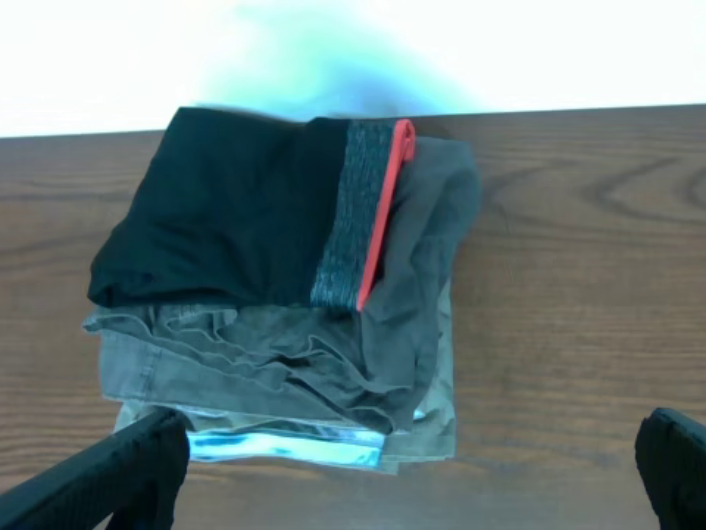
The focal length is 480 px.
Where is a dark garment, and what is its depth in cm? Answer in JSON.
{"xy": [252, 227], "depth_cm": 38.8}
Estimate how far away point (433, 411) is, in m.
0.396
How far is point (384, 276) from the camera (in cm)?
36.2
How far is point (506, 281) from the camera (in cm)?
44.9
